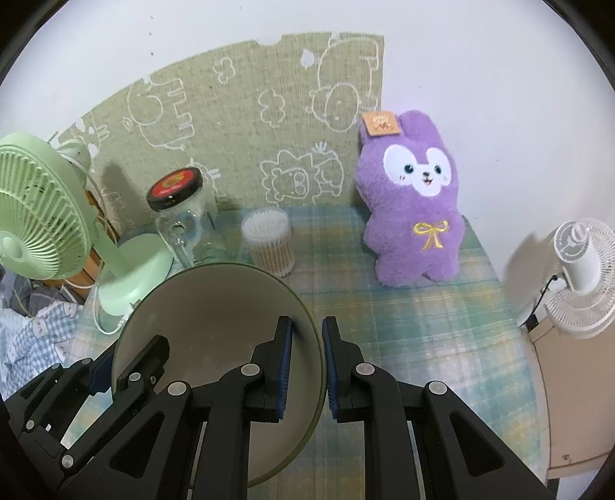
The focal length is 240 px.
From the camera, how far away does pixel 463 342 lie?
8.54 inches

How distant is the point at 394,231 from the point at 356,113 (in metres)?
0.167

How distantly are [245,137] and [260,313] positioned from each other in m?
0.261

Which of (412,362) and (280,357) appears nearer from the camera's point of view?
(280,357)

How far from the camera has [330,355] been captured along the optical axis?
89 mm

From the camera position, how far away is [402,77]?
0.216m

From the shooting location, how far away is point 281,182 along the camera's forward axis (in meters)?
0.349

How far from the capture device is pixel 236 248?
1.107ft

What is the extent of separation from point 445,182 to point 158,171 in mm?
422

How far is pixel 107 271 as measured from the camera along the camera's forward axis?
1.023 ft

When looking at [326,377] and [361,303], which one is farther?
[361,303]

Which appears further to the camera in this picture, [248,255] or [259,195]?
[259,195]

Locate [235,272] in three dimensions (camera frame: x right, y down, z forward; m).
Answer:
(-0.041, 0.005, 0.136)

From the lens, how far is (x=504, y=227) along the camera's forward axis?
38.7cm

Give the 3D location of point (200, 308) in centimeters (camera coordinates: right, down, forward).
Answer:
(-7.2, 3.0, 14.7)

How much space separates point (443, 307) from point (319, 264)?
0.169 m

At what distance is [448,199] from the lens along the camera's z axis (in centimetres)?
22.9
